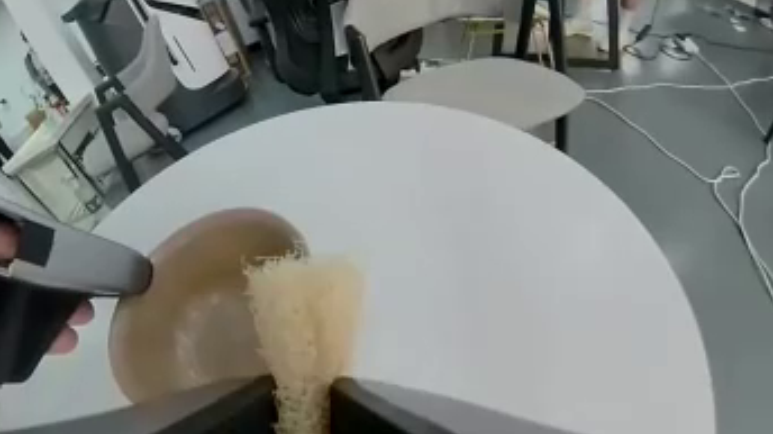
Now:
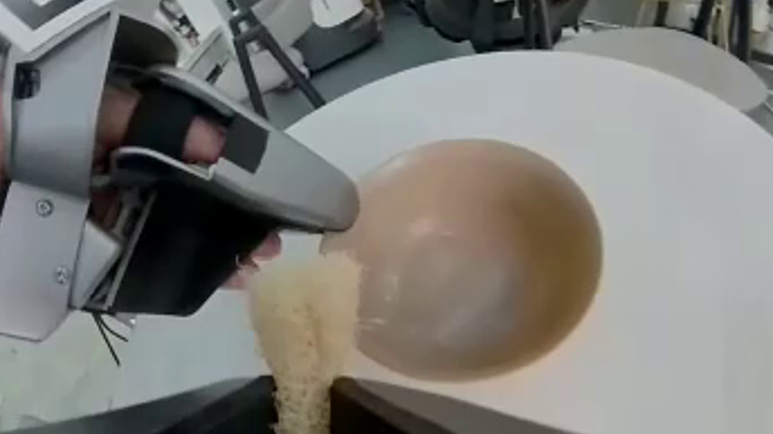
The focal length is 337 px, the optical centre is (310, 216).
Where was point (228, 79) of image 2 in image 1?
[95, 149]
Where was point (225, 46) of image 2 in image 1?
[93, 114]
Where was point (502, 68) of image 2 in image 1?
[301, 125]
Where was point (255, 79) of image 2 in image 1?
[120, 147]
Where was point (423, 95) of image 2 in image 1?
[236, 158]
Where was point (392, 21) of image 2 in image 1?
[259, 77]
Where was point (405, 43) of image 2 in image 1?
[269, 99]
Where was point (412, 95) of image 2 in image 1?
[227, 159]
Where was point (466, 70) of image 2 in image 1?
[272, 131]
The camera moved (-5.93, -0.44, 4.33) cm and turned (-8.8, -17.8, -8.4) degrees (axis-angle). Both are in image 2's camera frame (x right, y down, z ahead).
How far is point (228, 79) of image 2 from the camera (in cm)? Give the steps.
Same point in image 1: (95, 149)
Lens distortion: too large to triangulate
Depth by eye ≈ 128.8 cm
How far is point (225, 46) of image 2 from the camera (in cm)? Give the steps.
Same point in image 1: (93, 114)
Lens distortion: too large to triangulate
Depth by eye ≈ 232.9 cm
